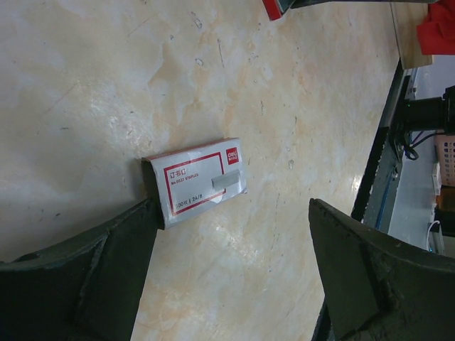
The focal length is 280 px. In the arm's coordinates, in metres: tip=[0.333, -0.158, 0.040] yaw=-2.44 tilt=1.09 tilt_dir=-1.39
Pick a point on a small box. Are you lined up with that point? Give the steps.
Small box: pixel (190, 180)
Going straight down, the gripper lands at: (206, 203)
Offset right in the image ≈ -0.013 m
Offset up in the image ≈ 0.014 m
Image right, in the arm's axes = (cos(yaw), sin(yaw)) = (cos(-2.44), sin(-2.44)) = (-0.764, -0.645)
Image up, in the arm's axes = (-sin(yaw), cos(yaw)) = (0.645, -0.764)
Move = offset right × image right + offset up × image up = -0.013 × (-0.764, -0.645) + 0.014 × (0.645, -0.764) = (0.019, -0.002) m
New position = tip + move = (0.333, -0.158) + (0.019, -0.002) = (0.352, -0.160) m
Distance to move = √(0.019² + (-0.002)²) = 0.019 m
Lined up (within 0.02 m)? 0.019 < 0.02, so yes
